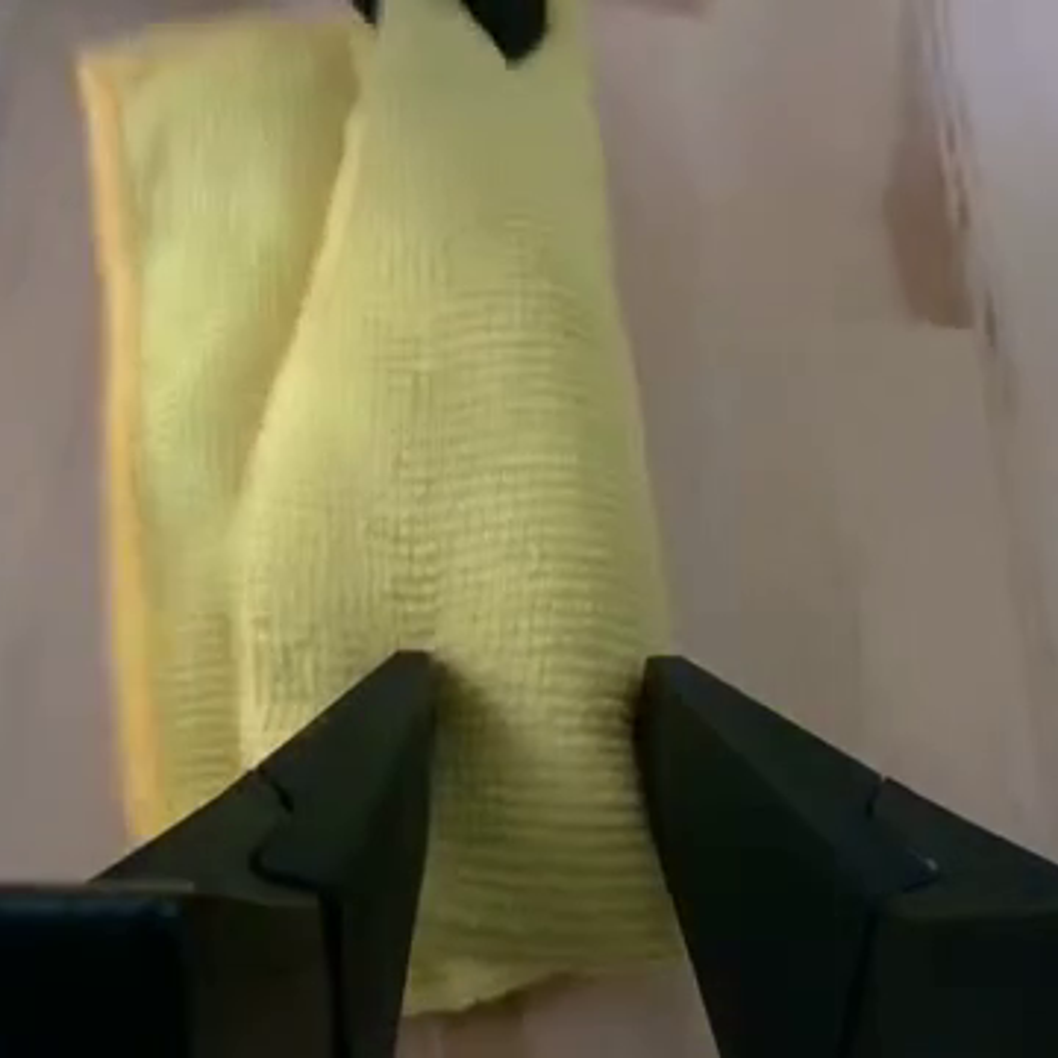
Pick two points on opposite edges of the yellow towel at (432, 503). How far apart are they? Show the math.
True size ≈ 7.0 cm
Endpoints: (109, 526), (648, 488)
Size in the image = √((648 − 109)² + (526 − 488)²) = 540 px
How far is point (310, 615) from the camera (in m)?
0.11
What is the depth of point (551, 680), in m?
0.10
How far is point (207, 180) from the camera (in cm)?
13.3
